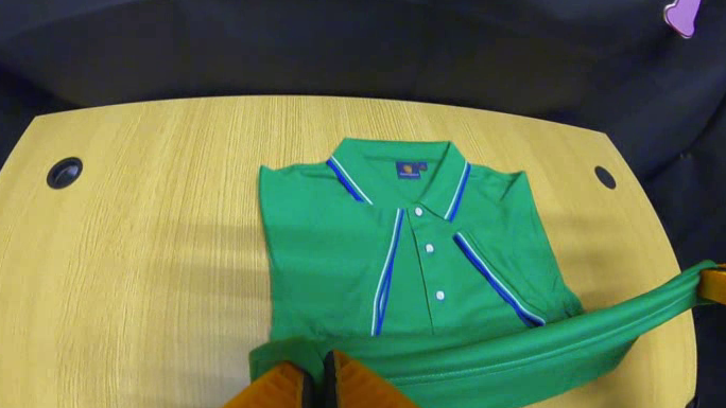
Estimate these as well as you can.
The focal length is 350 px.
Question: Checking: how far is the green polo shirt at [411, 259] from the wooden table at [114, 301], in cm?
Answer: roughly 31.3 centimetres

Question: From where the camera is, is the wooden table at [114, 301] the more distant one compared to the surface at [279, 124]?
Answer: No

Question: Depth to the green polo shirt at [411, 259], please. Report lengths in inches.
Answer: Close to 13.9 inches.

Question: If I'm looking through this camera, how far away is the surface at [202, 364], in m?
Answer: Close to 0.243 metres.

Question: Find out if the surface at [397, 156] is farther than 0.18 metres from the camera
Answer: Yes

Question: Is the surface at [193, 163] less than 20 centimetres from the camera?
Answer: No

